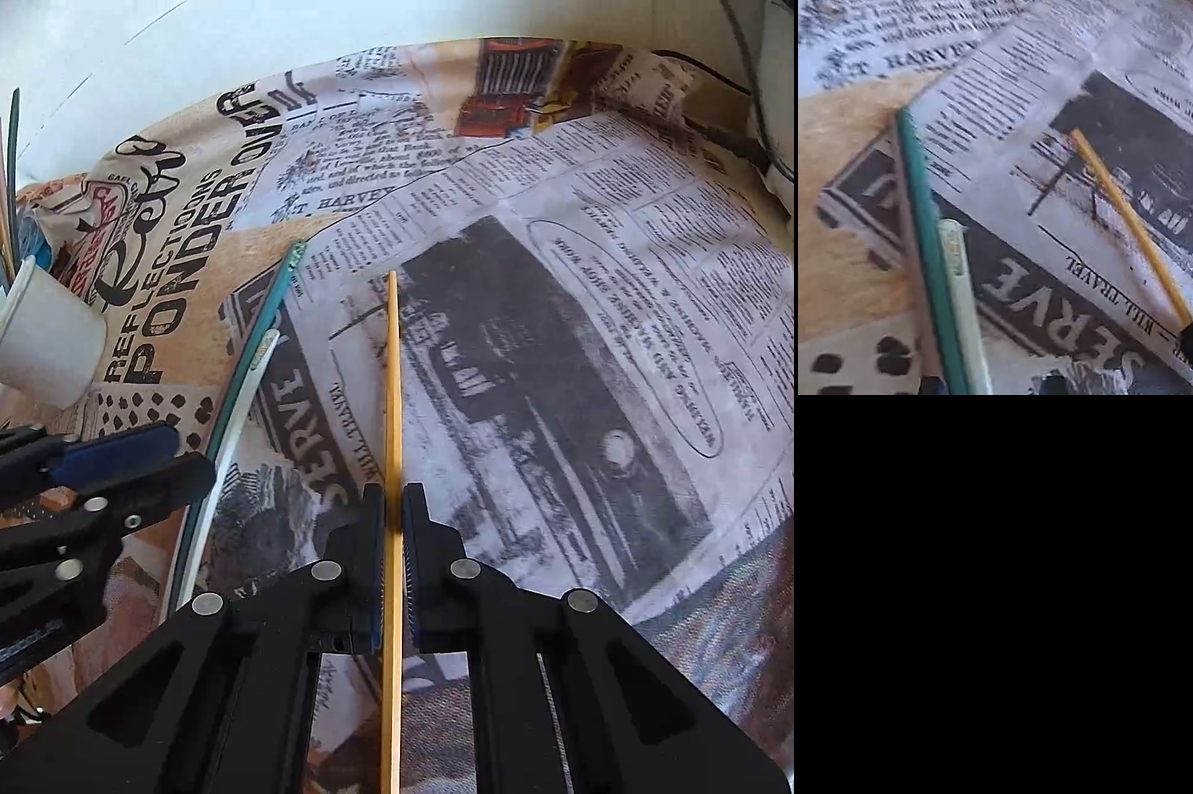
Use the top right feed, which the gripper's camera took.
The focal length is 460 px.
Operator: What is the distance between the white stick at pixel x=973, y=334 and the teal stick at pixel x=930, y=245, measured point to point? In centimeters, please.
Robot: 3.4 cm.
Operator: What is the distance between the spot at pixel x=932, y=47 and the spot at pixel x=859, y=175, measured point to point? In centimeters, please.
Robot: 8.4 cm.
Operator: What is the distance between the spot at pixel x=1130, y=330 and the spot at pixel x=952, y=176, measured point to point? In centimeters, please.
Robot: 9.0 cm.
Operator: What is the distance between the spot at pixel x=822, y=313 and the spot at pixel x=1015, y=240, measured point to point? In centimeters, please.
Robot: 7.4 cm.
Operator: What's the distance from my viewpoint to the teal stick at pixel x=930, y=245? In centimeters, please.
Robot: 15.6 cm.
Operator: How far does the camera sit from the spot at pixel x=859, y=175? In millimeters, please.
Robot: 171 mm.
